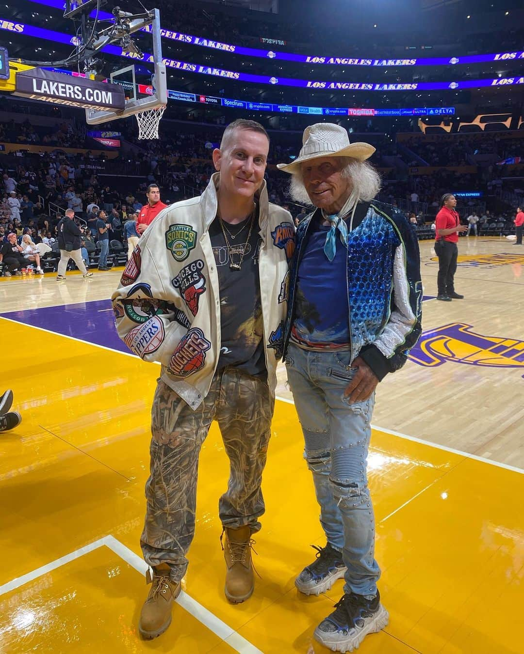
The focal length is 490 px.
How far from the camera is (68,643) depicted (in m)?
1.94

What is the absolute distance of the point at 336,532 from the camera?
2.21 meters

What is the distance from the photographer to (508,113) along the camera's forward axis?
3650cm

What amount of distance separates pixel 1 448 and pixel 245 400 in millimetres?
2475

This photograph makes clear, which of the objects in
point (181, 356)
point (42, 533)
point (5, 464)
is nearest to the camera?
point (181, 356)

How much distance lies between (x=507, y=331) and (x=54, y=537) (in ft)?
20.4

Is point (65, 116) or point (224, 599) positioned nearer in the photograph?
point (224, 599)

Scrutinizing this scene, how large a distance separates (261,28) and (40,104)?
703 inches

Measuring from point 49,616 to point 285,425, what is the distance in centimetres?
220

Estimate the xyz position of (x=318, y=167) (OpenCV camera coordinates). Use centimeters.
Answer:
(22, -62, 191)

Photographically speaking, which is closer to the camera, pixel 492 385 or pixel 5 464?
pixel 5 464

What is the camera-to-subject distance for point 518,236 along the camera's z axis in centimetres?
2053

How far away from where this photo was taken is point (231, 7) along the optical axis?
33.4 m

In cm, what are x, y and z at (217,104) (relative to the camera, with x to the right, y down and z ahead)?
(-278, -1396, 3086)

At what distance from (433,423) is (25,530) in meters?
2.96

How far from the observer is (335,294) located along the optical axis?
6.16 feet

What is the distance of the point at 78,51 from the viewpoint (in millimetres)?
6574

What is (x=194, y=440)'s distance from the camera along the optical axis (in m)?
2.00

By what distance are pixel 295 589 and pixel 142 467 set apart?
4.84ft

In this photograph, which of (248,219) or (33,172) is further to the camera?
(33,172)

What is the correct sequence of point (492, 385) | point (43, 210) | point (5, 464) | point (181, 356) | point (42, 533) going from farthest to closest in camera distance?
point (43, 210) → point (492, 385) → point (5, 464) → point (42, 533) → point (181, 356)

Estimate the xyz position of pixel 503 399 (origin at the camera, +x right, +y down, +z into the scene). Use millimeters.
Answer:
(2150, 650, 4391)

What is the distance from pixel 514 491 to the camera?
2906 mm
